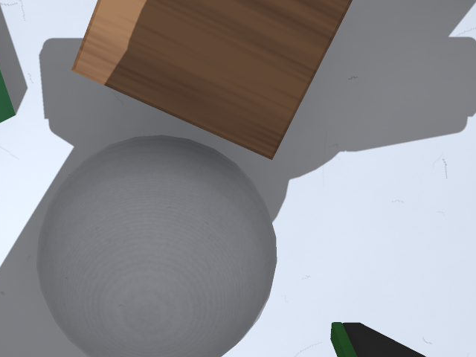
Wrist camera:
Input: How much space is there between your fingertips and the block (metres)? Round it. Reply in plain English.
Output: The straight-line distance between the gripper tips and the block is 0.06 metres.
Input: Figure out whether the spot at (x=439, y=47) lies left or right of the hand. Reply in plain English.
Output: To bring the tool in line with the spot at (x=439, y=47), nudge it right.
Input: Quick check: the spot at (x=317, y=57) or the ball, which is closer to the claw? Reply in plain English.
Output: Of the ball and the spot at (x=317, y=57), the fingertips are closer to the ball.
